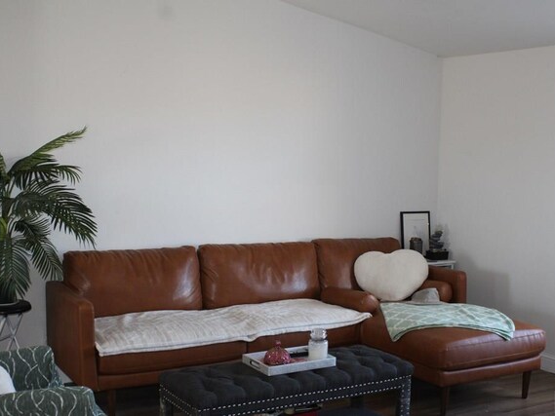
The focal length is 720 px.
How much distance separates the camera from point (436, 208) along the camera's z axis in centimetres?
610

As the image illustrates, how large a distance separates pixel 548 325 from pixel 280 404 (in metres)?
2.73

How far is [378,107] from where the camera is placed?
5738mm

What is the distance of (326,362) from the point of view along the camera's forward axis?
3436 millimetres

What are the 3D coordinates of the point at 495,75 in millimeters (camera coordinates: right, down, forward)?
(1657, -1006, 5481)

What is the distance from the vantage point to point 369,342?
4.51 metres

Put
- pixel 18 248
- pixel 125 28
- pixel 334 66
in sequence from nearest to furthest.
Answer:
pixel 18 248, pixel 125 28, pixel 334 66

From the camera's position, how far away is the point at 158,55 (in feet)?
15.6

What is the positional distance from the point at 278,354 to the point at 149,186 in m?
1.82

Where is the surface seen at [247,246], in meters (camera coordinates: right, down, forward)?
(-0.21, 0.27, 4.99)

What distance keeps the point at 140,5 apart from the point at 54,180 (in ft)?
4.44

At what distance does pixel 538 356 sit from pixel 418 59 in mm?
2633

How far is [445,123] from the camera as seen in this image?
599cm

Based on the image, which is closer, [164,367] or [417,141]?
[164,367]

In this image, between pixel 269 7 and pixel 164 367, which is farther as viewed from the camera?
pixel 269 7

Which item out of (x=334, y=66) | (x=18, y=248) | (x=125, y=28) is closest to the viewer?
(x=18, y=248)

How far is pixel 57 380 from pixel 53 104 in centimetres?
205

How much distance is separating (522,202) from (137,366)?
307cm

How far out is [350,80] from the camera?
5.58 m

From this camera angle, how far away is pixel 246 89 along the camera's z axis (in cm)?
510

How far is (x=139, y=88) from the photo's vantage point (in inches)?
185

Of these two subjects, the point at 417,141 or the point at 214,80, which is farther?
the point at 417,141

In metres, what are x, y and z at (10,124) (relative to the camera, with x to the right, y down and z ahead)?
(-1.58, -0.50, 4.29)
